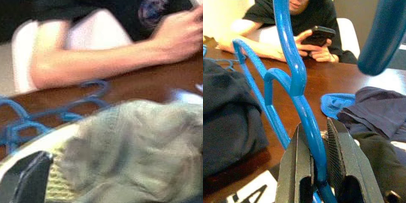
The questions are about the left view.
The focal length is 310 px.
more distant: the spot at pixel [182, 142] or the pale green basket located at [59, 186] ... The pale green basket located at [59, 186].
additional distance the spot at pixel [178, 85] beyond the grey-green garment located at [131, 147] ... 209 millimetres.
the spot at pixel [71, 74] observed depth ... 613 millimetres.
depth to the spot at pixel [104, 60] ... 600 millimetres.
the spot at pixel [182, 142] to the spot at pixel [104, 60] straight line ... 337 millimetres.
